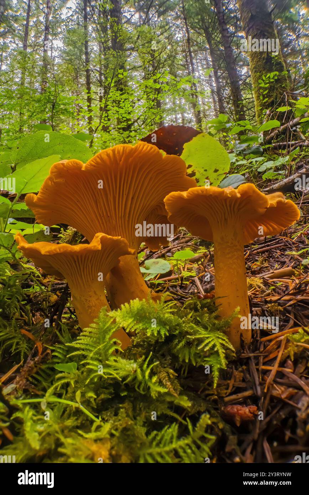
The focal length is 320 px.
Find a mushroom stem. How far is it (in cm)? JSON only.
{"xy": [231, 280], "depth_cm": 15.9}
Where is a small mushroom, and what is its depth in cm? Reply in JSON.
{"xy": [112, 203], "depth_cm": 17.1}
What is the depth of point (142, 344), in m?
0.147
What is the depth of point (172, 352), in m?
0.139
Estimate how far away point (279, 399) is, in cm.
12.0
